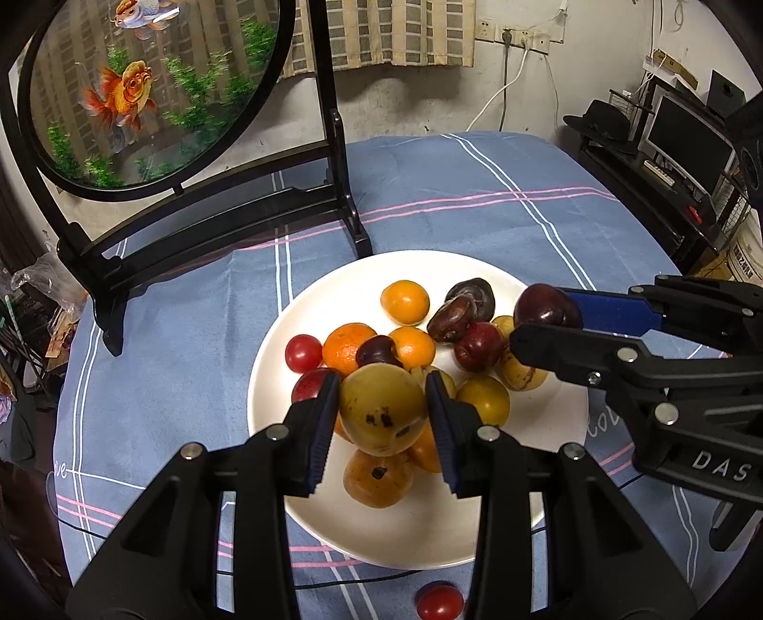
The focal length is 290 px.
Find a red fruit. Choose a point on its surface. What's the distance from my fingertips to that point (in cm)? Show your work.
Where the fingertips would meet: pixel (380, 378), depth ~ 13.1 cm
Red fruit: pixel (478, 352), depth ~ 20.0 cm
Ahead = object depth - fingertip depth = 20.0 - 13.1 = 6.9 cm
Right of the fingertips ~ 7.0 cm
Down from the fingertips ~ 0.1 cm
Distance = sqrt(ahead**2 + right**2 + down**2) = sqrt(6.9**2 + 7.0**2 + 0.1**2) = 9.8 cm
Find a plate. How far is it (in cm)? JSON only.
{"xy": [430, 528], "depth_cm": 14.8}
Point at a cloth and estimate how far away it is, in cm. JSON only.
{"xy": [441, 192], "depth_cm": 34.8}
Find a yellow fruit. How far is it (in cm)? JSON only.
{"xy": [382, 403], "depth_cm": 10.0}
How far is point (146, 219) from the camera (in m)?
0.228
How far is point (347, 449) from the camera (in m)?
0.191
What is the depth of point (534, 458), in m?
0.068
